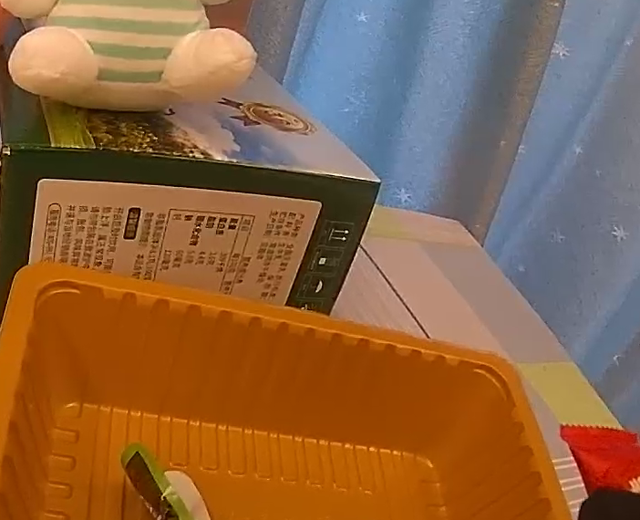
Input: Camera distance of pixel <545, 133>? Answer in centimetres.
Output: It's about 76.0 centimetres away.
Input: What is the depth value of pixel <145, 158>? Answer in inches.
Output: I'd say 12.3 inches.
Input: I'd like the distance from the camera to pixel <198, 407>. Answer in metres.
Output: About 0.340 metres from the camera.
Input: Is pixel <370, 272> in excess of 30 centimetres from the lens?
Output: yes
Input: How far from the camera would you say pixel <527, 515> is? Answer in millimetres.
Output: About 314 millimetres from the camera.
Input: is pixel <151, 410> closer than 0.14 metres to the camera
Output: no
